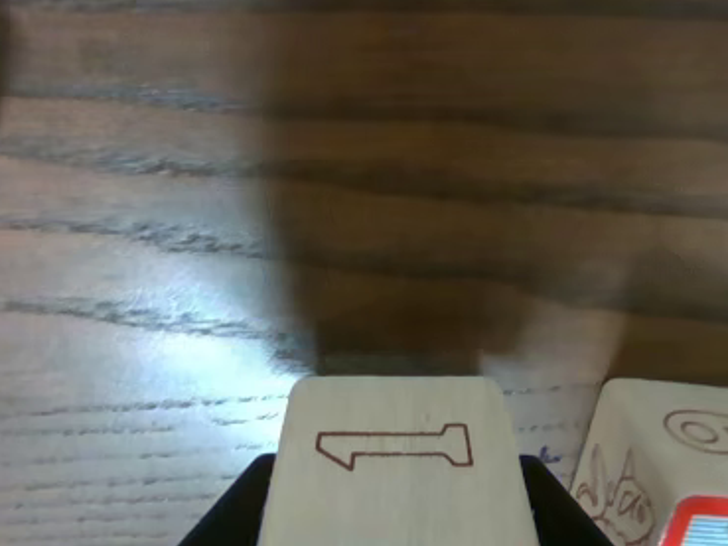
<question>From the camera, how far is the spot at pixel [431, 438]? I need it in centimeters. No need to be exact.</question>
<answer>8cm</answer>
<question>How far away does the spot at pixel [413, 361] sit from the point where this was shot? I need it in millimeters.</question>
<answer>111mm</answer>
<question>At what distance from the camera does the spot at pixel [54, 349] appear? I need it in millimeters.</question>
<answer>111mm</answer>
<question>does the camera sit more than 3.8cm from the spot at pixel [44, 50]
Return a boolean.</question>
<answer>True</answer>
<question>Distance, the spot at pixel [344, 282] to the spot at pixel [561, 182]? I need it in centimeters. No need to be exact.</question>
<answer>4cm</answer>
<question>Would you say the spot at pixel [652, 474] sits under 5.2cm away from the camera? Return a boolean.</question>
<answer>False</answer>
